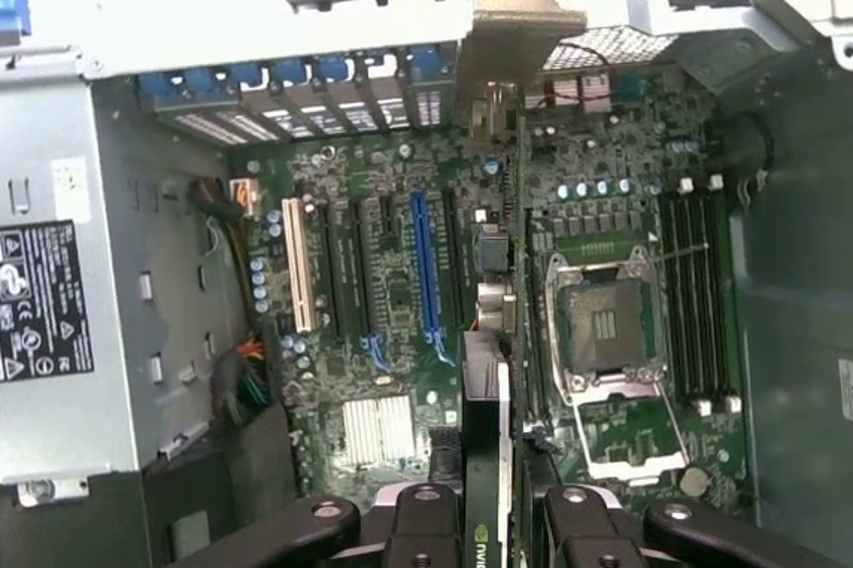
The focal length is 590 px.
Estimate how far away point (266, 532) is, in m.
0.091
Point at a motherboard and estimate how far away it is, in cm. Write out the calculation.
Pixel: (389, 240)
Endpoints: (264, 336), (729, 285)
Apparent size = sqrt((729 - 264)**2 + (336 - 285)**2) = 468 px
Actual size ~ 31.1 cm
Distance from the camera = focal length * actual size / apparent size = 590 * 31.1 / 468 = 39.2 cm
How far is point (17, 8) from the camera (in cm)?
24.6
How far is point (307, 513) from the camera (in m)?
0.097
